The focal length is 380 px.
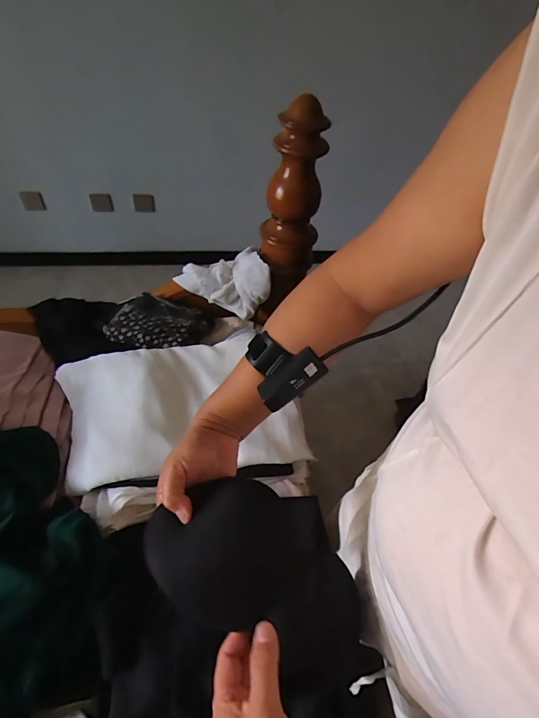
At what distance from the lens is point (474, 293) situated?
23.5 centimetres

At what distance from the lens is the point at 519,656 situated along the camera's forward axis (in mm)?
206

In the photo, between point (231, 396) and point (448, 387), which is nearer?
point (448, 387)

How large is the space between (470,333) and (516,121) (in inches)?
4.47

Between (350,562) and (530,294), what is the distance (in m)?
0.384

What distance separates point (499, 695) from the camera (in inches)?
8.51

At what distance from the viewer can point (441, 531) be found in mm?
251

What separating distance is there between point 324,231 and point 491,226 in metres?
0.607

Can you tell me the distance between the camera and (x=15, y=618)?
0.426 m

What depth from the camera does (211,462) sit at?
40.4cm

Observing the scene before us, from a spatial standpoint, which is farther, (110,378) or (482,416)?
(110,378)

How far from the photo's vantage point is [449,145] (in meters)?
0.250

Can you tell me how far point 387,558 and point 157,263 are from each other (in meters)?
2.023

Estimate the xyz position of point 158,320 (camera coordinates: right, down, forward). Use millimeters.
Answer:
(-240, -84, 817)

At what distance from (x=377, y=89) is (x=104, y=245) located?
175.4 cm

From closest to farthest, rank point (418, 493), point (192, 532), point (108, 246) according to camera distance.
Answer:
1. point (418, 493)
2. point (192, 532)
3. point (108, 246)

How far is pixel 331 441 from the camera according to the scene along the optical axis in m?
1.560

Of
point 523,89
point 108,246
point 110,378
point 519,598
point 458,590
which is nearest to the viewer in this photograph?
point 523,89

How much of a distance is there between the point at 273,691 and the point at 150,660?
24.2 centimetres

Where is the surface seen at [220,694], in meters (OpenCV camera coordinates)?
(-0.038, 0.262, 0.296)

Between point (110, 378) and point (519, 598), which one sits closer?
point (519, 598)

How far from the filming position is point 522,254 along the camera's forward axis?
202mm

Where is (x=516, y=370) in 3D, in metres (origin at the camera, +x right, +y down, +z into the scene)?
(0.135, 0.006, 0.207)
